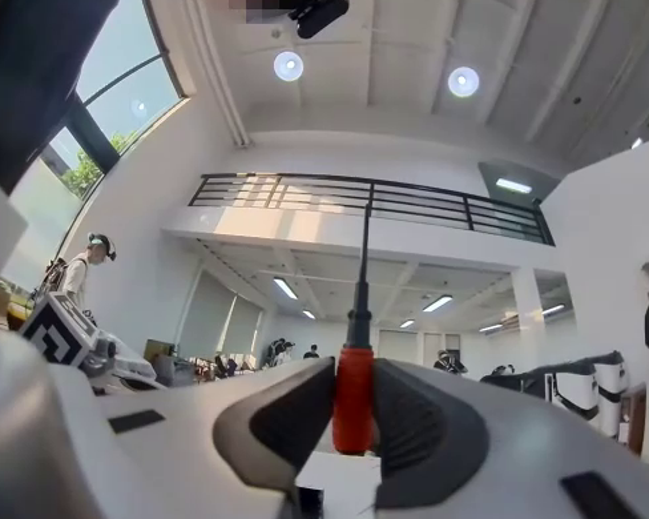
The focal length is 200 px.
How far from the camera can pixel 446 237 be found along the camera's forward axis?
7.328 feet

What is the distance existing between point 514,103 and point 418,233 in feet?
14.681

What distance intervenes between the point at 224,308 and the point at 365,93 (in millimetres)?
6095

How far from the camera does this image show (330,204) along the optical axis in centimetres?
287.4

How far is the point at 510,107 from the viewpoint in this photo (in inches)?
106.96

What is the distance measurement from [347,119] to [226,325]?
18.662 feet

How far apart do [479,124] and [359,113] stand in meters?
2.967

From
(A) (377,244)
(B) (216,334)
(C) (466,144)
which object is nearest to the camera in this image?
(A) (377,244)

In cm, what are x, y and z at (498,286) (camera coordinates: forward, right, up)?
(286.6, 319.2, -52.3)

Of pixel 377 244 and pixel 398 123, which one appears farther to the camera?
pixel 398 123

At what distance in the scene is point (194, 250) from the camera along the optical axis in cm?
367.6

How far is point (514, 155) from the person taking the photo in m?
2.923

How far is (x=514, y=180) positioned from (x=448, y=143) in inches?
99.32

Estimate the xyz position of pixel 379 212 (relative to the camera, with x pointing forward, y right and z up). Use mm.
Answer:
(2789, 792, 693)

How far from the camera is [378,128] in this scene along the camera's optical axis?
351.3cm

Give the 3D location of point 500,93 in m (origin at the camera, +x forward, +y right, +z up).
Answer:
(2.601, 3.727, 3.770)

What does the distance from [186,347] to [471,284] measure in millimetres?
5764

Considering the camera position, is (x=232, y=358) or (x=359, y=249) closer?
(x=359, y=249)

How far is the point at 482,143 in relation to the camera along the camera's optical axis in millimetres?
3132

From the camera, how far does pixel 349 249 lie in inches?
95.69

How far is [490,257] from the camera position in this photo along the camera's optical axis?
6.707 feet

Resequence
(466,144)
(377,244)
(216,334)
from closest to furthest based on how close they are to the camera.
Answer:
(377,244) < (466,144) < (216,334)

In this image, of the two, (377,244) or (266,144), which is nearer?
(377,244)
